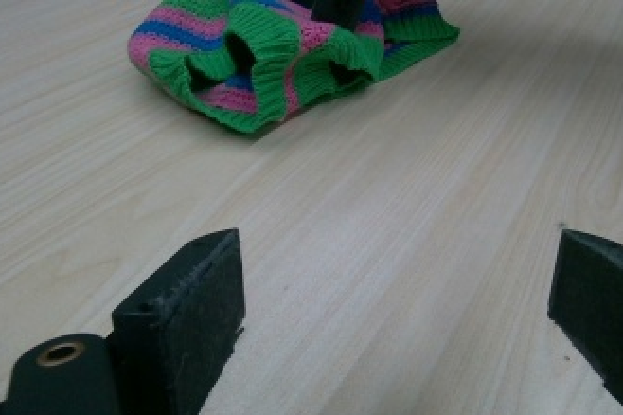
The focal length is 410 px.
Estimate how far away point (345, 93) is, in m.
0.251
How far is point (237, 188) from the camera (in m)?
0.198
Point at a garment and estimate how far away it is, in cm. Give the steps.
Location: (239, 55)
Endpoints: (135, 66), (409, 66)
Size in the image = 409 - 135 = 274 px
Real size ≈ 16.5 cm
Depth = focal length · real size / size in the image = 410 · 16.5 / 274 = 24.7 cm
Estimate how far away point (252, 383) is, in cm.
14.0
